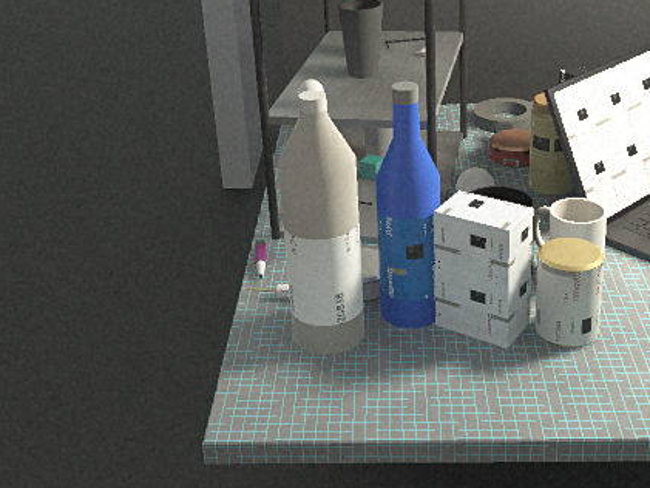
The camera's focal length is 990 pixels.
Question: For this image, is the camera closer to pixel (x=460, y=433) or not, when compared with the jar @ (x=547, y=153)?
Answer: yes

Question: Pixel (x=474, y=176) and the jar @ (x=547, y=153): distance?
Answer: about 0.11 m

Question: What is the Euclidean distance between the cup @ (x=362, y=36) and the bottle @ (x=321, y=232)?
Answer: about 0.43 m

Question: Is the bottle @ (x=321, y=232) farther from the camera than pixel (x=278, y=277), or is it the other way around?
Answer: pixel (x=278, y=277)

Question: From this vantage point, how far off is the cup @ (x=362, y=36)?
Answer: about 1.41 m

